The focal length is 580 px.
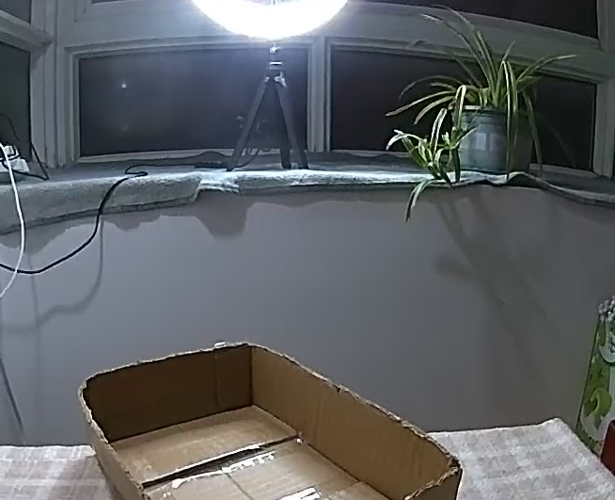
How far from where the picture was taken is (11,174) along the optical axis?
2.649 ft

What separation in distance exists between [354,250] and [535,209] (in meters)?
0.288

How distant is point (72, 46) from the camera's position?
140.3 centimetres

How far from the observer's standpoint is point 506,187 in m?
0.832

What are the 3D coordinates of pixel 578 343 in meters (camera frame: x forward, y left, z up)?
(0.894, -0.458, -0.139)

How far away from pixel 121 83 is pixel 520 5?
3.749 ft

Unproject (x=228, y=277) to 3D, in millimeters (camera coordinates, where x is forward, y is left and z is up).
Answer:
(816, 112, -37)

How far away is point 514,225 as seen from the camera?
0.845m

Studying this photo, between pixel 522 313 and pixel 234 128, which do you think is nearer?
pixel 522 313

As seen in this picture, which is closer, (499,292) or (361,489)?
(361,489)

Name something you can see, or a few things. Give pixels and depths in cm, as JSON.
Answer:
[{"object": "potted plant", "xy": [481, 112], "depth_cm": 78.1}]

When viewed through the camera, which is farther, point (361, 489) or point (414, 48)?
point (414, 48)

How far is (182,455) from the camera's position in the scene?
41.6 centimetres

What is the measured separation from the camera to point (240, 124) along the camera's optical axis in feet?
5.111

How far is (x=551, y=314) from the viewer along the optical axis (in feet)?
2.884

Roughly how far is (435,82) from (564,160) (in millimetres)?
459

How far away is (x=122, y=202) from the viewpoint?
2.557 feet

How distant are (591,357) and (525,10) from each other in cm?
110.9
